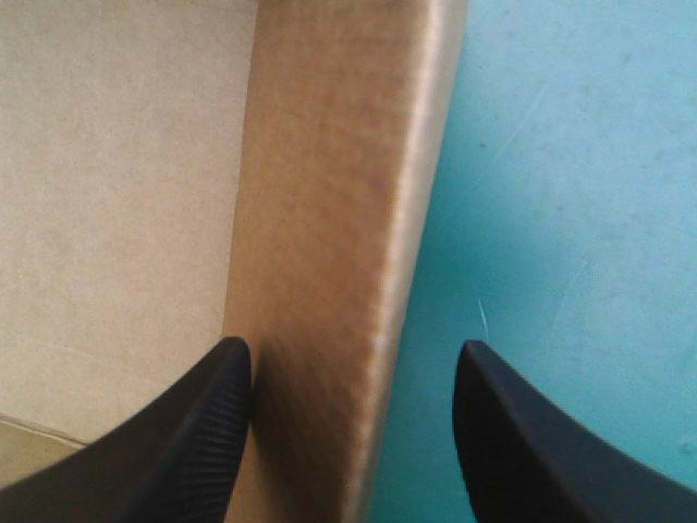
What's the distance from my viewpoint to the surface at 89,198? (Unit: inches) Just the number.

7.8

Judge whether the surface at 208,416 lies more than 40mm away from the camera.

yes

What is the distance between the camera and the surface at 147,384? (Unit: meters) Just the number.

0.207

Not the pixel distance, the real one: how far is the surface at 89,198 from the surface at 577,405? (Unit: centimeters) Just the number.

18.4

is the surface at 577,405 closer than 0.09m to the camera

no

